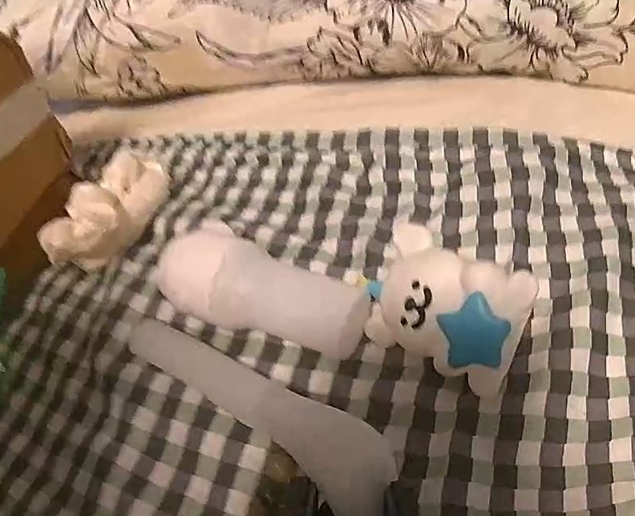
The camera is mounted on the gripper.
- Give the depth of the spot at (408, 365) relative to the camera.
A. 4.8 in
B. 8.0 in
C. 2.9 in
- B
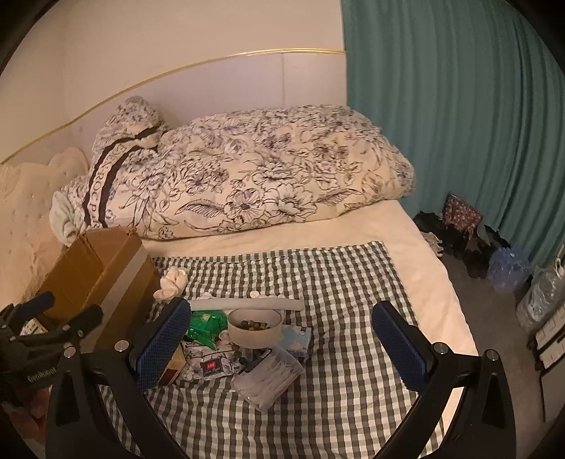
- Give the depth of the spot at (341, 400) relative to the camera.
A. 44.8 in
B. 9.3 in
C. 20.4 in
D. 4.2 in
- B
